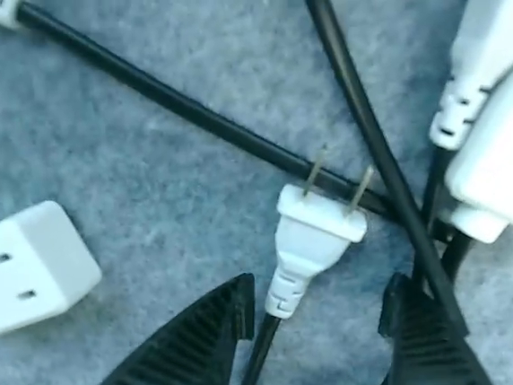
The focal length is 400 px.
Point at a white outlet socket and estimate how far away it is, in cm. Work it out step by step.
Pixel: (34, 264)
Edge pixels: (10, 216), (50, 317)
Span in the image = sqrt((50 - 10)^2 + (317 - 216)^2) = 109 px
True span ≈ 3.0 cm
Depth = focal length * true span / span in the image = 400 * 3.0 / 109 = 11.0 cm
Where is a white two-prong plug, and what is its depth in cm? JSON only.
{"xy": [317, 229], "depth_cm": 10.2}
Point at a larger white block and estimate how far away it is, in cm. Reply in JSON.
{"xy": [509, 135], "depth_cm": 8.2}
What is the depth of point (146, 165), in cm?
11.7
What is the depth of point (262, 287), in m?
0.129
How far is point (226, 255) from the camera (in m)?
0.126
